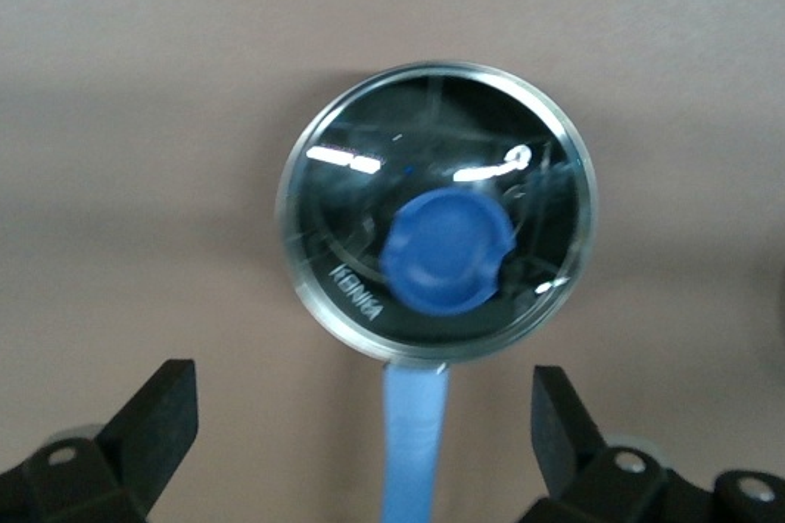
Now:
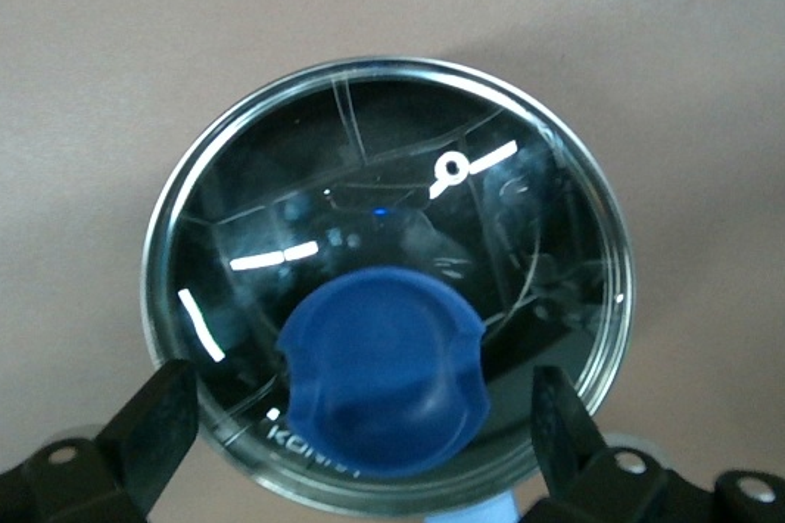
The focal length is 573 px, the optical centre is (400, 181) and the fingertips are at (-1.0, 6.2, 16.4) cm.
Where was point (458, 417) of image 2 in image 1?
[475, 291]
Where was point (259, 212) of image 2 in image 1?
[377, 132]
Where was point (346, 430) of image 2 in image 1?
[410, 273]
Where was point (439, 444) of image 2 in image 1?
[458, 301]
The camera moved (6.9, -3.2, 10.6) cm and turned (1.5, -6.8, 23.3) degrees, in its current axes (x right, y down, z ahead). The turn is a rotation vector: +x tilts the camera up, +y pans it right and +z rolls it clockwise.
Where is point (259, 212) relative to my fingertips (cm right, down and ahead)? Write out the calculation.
Same point in image 1: (377, 132)
Lens distortion: small
With the camera's turn undone = (377, 132) rotated by (-1.5, 6.8, -23.3) degrees = (429, 146)
Disparity in x = 429 - 259 = 170 px
Pixels from centre = 429 - 400 = 29 px
Depth = (focal length * move right - pixels from centre * move ahead) / disparity = (573 * 6.9 - 29 * 10.6) / 170 = (3953.7 - 307.4) / 170 = 3646.3 / 170 = 21.4 cm
Right of the camera = (x - centre x) * depth / focal length = (259 - 400) * 21.4 / 573 = -5.3 cm
Down from the camera = (y - centre y) * depth / focal length = (212 - 181) * 21.4 / 573 = 1.2 cm
Offset = (right, down, depth) - fingertips = (-5.3, 1.2, 21.4) - (-1.0, 6.2, 16.4) = (-4.3, -5.0, 5.0) cm
Between the fingers? no
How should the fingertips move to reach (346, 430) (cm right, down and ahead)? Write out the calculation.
Same point in image 1: (410, 273)
Lens distortion: small
With the camera's turn undone = (410, 273) rotated by (-1.5, 6.8, -23.3) degrees = (516, 264)
Disparity in x = 516 - 346 = 170 px
Pixels from centre = 516 - 400 = 116 px
Depth = (focal length * move right - pixels from centre * move ahead) / disparity = (573 * 6.9 - 116 * 10.6) / 170 = (3953.7 - 1229.6) / 170 = 2724.1 / 170 = 16.0 cm
Right of the camera = (x - centre x) * depth / focal length = (346 - 400) * 16.0 / 573 = -1.5 cm
Down from the camera = (y - centre y) * depth / focal length = (430 - 181) * 16.0 / 573 = 7.0 cm
Offset = (right, down, depth) - fingertips = (-1.5, 7.0, 16.0) - (-1.0, 6.2, 16.4) = (-0.5, 0.8, -0.4) cm
Between the fingers? yes
